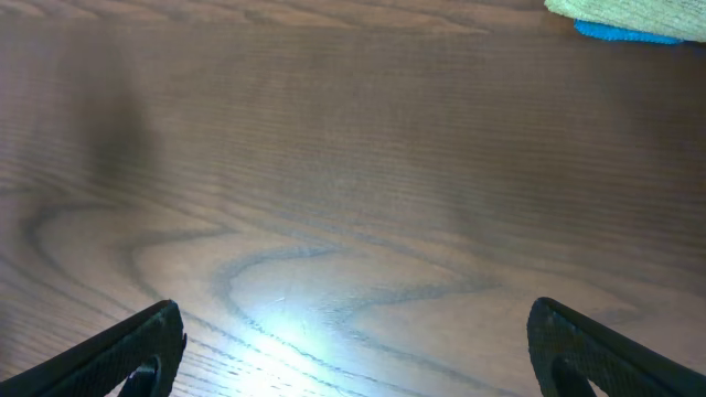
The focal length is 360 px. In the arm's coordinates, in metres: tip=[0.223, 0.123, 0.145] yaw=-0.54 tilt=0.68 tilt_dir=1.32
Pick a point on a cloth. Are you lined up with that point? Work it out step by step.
Cloth: at (673, 18)
Spot straight below the gripper: (402, 297)
Error right in the picture: about 0.167 m
Error up in the picture: about 0.165 m
Picture right, in the arm's axes = (cos(yaw), sin(yaw)) = (cos(-0.54), sin(-0.54)) = (0.858, -0.514)
Picture up, in the arm's axes = (-sin(yaw), cos(yaw)) = (0.514, 0.858)
Move = error right * picture right + error up * picture up = 0.167 * (0.858, -0.514) + 0.165 * (0.514, 0.858) = (0.228, 0.056) m
New position = tip + move = (0.223, 0.123) + (0.228, 0.056) = (0.451, 0.179) m
Distance to move = sqrt(0.228^2 + 0.056^2) = 0.235 m
Lined up (within 0.02 m)? 0.235 >= 0.02, so no
